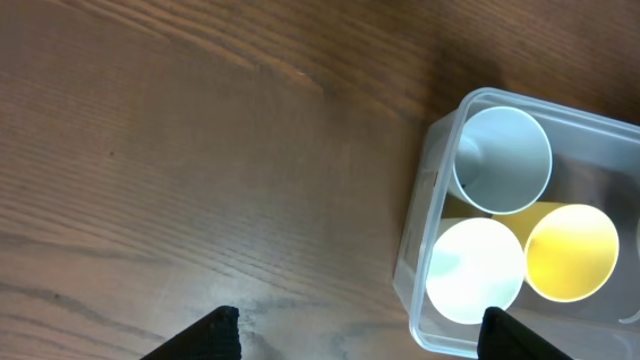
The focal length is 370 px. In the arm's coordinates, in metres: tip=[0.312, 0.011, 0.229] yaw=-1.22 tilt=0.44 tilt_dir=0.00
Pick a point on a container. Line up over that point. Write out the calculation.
Container: at (626, 331)
Going straight down, the gripper lands at: (310, 222)
Offset right in the picture ≈ 0.339 m
Offset up in the picture ≈ -0.121 m
Picture right, in the arm's axes = (cos(yaw), sin(yaw)) = (cos(-1.22), sin(-1.22)) = (0.344, -0.939)
Picture up, in the arm's axes = (-sin(yaw), cos(yaw)) = (0.939, 0.344)
Move = offset right × picture right + offset up × picture up = 0.339 × (0.344, -0.939) + (-0.121) × (0.939, 0.344) = (0.003, -0.360) m
New position = tip + move = (0.312, 0.011) + (0.003, -0.360) = (0.315, -0.349) m
Length of the move = √(0.003² + (-0.360)²) = 0.360 m
Lined up already (within 0.02 m)? 0.360 ≥ 0.02, so no
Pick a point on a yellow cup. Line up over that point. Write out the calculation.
Yellow cup: at (566, 233)
Going straight down, the gripper lands at: (310, 222)
Offset right in the picture ≈ 0.195 m
Offset up in the picture ≈ -0.002 m
Picture right, in the arm's axes = (cos(yaw), sin(yaw)) = (cos(-1.22), sin(-1.22)) = (0.344, -0.939)
Picture up, in the arm's axes = (-sin(yaw), cos(yaw)) = (0.939, 0.344)
Move = offset right × picture right + offset up × picture up = 0.195 × (0.344, -0.939) + (-0.002) × (0.939, 0.344) = (0.065, -0.184) m
New position = tip + move = (0.312, 0.011) + (0.065, -0.184) = (0.377, -0.173) m
Length of the move = √(0.065² + (-0.184)²) = 0.195 m
Lined up already (within 0.02 m)? 0.195 ≥ 0.02, so no
